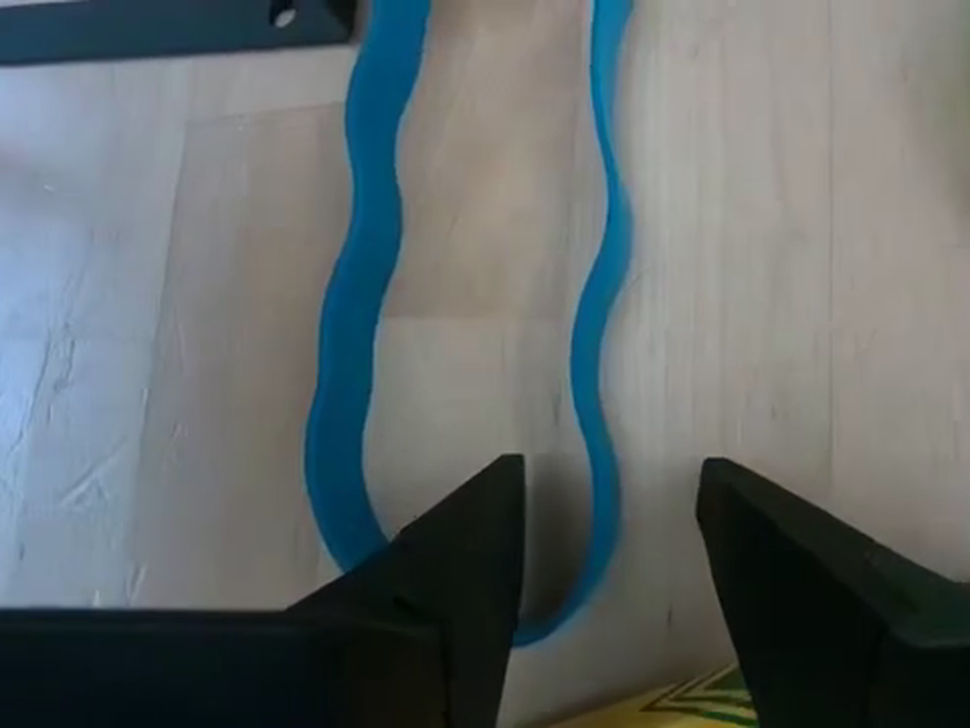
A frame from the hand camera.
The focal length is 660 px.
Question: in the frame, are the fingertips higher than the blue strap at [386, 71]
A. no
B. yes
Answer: A

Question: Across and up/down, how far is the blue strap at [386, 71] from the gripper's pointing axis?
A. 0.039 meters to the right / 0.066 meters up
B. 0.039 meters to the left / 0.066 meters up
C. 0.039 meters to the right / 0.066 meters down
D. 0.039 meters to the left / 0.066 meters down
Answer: B

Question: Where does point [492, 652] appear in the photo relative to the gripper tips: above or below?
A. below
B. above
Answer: A

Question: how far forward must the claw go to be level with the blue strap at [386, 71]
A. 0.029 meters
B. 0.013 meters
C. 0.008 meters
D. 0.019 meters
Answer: A

